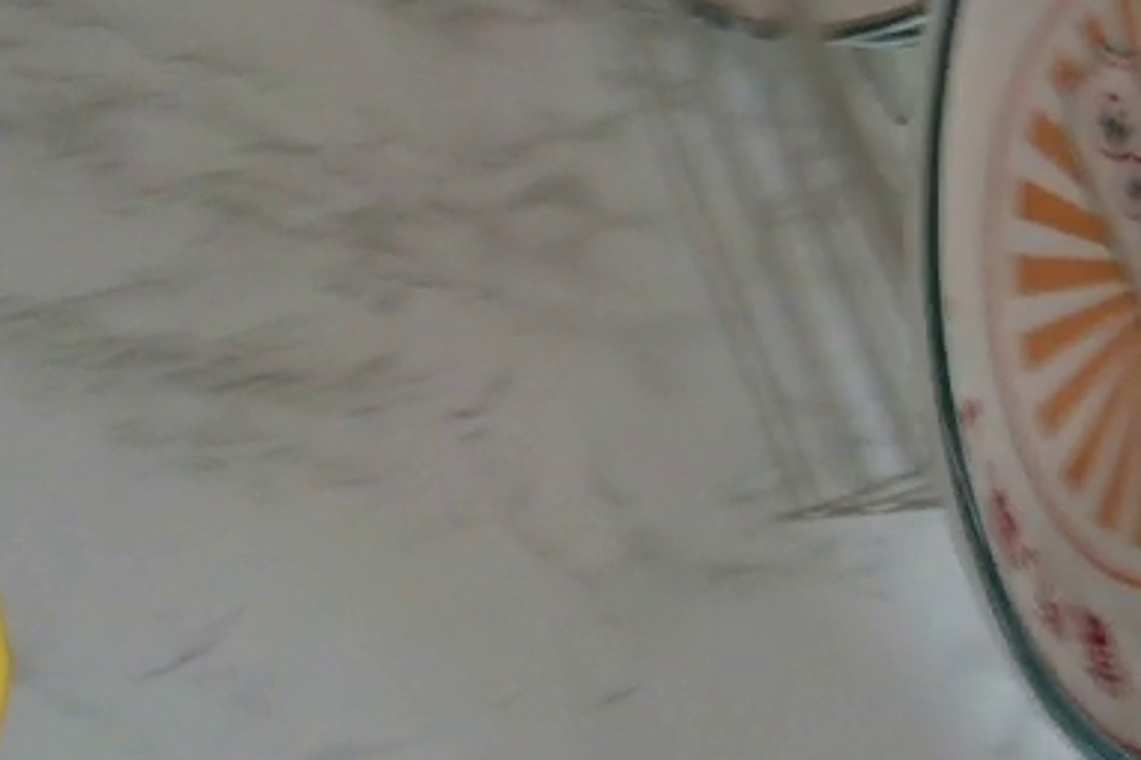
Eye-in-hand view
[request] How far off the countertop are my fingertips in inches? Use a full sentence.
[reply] The fingertips are 7.7 in off the countertop.
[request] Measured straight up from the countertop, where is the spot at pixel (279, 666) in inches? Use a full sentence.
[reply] Measured up from the countertop, the spot at pixel (279, 666) is at 0.0 in.
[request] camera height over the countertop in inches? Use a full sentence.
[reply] The lens's height over the countertop is 10.6 in.
